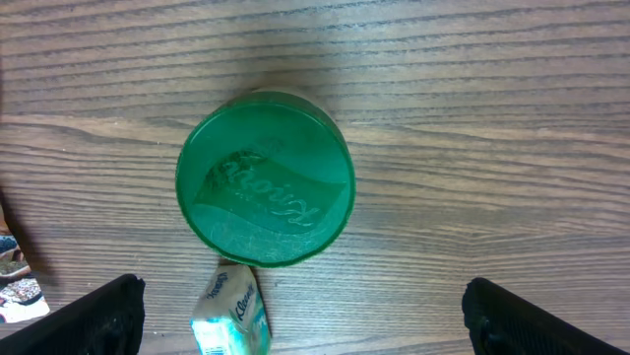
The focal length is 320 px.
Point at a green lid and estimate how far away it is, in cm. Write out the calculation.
Location: (266, 177)
Opposite edges: (187, 220), (343, 142)
Span in the image = sqrt((343 - 187)**2 + (220 - 142)**2) = 174 px
Physical span ~ 6.3 cm
Distance from the camera = focal length * physical span / span in the image = 320 * 6.3 / 174 = 11.6 cm
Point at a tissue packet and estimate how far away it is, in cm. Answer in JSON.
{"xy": [228, 321], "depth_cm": 17.4}
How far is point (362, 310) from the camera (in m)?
0.24
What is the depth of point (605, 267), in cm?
22.9
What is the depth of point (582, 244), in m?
0.22
